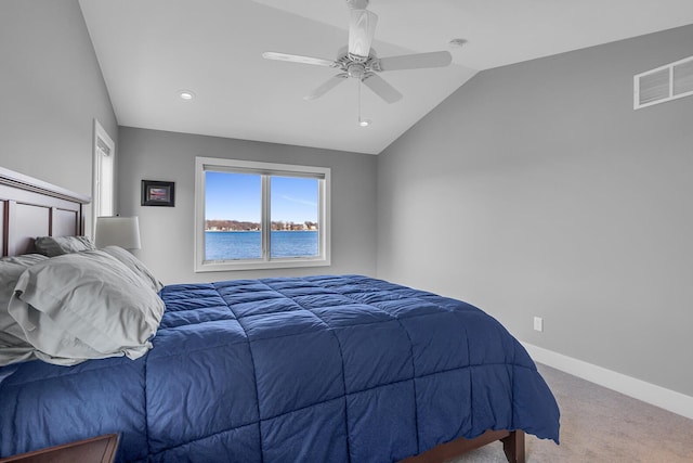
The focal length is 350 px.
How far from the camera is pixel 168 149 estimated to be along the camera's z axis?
408 centimetres

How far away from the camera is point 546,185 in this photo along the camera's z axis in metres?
3.06

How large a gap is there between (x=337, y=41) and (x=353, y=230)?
8.90 ft

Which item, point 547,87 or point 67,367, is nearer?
point 67,367

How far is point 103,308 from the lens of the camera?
1.12 metres

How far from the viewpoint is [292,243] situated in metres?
4.88

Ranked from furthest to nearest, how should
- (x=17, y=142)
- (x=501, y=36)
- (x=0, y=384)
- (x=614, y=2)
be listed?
(x=501, y=36) → (x=614, y=2) → (x=17, y=142) → (x=0, y=384)

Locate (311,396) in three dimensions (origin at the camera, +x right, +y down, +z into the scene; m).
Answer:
(-0.13, 0.62, 1.31)

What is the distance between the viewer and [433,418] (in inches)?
59.8

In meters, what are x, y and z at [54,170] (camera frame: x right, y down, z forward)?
(-1.78, -0.37, 2.12)

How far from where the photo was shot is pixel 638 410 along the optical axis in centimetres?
230

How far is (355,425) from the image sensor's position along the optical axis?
1.38m

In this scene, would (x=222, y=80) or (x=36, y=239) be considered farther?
(x=222, y=80)

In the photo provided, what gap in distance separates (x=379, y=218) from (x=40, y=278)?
4452 mm

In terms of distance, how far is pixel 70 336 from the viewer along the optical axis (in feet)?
3.57

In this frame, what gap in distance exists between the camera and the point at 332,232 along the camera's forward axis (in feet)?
16.4

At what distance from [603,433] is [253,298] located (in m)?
2.19

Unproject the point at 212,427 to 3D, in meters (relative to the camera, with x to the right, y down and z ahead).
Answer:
(-0.45, 0.65, 1.17)

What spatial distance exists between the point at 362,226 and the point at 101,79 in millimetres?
3462

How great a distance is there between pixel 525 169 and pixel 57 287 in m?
3.41

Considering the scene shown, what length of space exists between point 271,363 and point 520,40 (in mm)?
2994

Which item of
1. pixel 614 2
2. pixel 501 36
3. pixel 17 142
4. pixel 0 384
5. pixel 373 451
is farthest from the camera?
pixel 501 36
